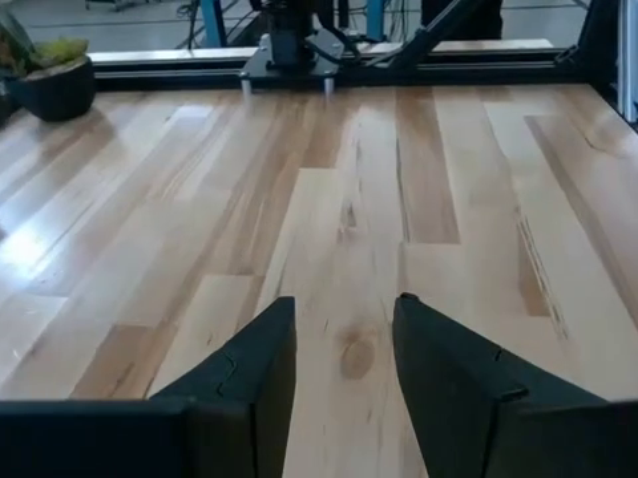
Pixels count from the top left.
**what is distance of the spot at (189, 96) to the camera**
56.7 cm.

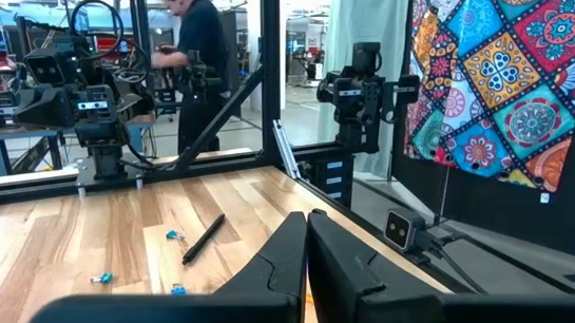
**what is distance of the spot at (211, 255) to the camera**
46.6 cm.

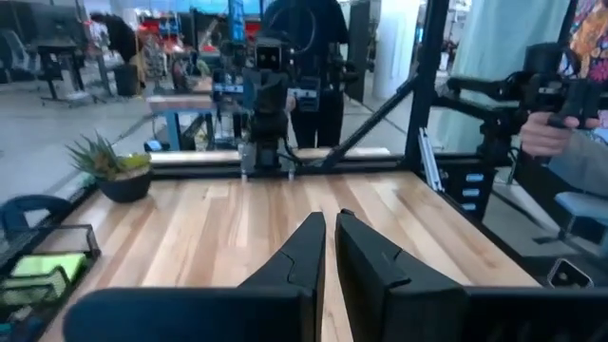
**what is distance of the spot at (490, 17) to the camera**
231.4 cm.

